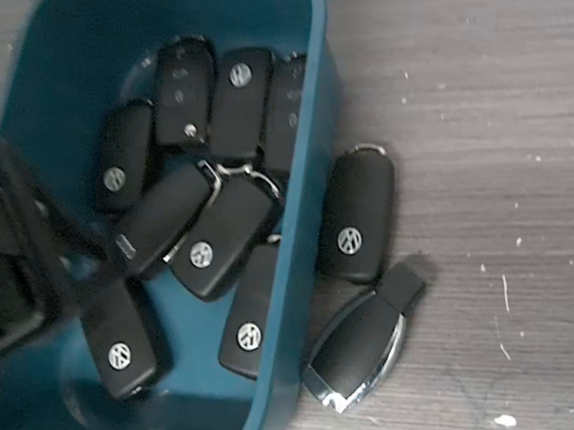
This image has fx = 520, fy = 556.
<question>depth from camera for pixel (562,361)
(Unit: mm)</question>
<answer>212</answer>
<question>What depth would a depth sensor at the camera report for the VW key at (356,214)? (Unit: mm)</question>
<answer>260</answer>
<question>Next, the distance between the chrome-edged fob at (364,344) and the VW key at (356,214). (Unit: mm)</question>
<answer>61</answer>
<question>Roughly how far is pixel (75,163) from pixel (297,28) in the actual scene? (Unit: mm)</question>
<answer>142</answer>
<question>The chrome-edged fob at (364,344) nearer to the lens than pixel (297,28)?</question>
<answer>Yep.</answer>
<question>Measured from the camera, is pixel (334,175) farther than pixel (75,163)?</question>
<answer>Nope.</answer>
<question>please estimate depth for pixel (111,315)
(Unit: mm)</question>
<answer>298</answer>
